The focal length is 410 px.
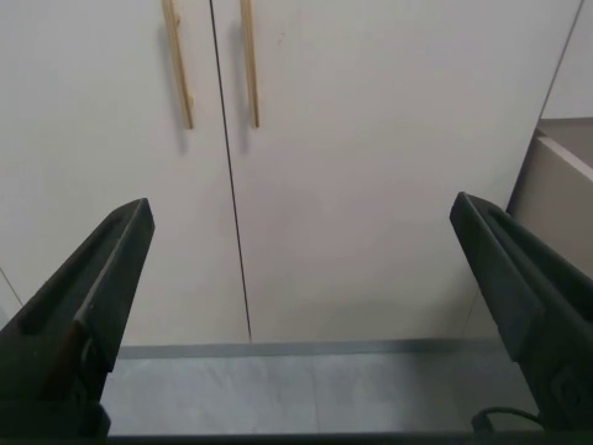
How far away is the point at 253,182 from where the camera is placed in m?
0.553

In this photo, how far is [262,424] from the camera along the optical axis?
2.433ft

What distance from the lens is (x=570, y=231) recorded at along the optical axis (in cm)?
50.8

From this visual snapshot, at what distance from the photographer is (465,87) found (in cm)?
49.4

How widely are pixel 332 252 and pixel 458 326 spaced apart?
1.013 ft

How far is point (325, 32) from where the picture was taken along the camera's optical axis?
1.466ft

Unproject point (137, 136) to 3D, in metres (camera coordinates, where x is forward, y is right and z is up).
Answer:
(0.503, -0.202, 0.109)

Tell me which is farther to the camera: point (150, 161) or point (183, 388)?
point (183, 388)

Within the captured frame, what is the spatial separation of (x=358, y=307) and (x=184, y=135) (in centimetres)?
41.6

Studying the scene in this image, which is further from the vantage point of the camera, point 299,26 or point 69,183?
point 69,183

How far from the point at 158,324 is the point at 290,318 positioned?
0.239m

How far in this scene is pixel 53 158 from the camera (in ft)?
1.682

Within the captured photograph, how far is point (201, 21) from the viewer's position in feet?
1.414

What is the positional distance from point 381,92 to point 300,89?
3.81 inches

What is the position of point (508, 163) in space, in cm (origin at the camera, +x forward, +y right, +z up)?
(56.0, 28.7, 8.0)

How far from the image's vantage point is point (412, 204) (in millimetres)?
591

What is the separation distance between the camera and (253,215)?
0.585 metres

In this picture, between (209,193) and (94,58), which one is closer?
(94,58)

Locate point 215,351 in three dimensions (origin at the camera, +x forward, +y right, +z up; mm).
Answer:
(817, -166, -265)

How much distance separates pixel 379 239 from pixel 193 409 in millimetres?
485

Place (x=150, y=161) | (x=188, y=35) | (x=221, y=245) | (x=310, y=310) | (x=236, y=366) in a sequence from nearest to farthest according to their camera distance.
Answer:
1. (x=188, y=35)
2. (x=150, y=161)
3. (x=221, y=245)
4. (x=310, y=310)
5. (x=236, y=366)

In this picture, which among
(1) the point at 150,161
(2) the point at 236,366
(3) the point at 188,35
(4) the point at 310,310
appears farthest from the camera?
(2) the point at 236,366

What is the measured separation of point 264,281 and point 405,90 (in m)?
0.357
